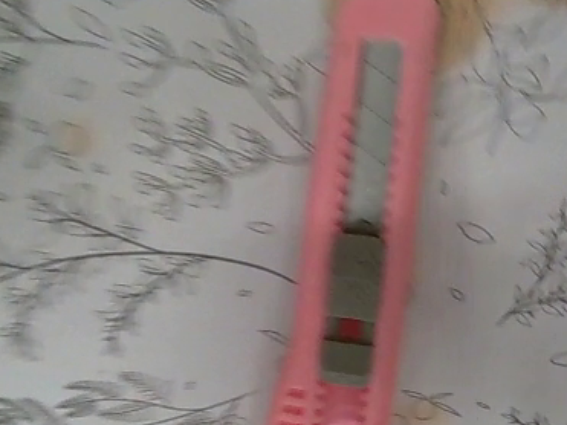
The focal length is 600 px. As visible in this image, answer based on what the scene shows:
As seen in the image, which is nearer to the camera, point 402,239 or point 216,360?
point 402,239

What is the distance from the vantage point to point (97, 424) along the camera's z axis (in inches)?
7.23

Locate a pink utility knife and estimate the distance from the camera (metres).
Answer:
(352, 257), 0.150 metres

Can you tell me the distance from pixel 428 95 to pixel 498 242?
43mm

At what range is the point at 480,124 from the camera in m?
0.153

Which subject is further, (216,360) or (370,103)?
(216,360)

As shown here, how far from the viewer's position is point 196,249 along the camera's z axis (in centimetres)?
17.0

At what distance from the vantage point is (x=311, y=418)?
0.519 feet

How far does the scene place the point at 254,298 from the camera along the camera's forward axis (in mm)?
170

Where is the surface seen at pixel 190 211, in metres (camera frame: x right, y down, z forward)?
(-0.026, 0.000, 0.168)

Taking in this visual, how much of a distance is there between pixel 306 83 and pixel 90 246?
7.7 centimetres

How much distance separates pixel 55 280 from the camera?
0.582 ft

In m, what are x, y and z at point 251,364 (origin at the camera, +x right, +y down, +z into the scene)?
(-0.009, 0.045, 0.173)

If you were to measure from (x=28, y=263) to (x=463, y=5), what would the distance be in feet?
0.457

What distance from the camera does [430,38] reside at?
0.148 meters

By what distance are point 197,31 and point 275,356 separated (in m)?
0.091

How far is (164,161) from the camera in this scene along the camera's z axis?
0.167 m
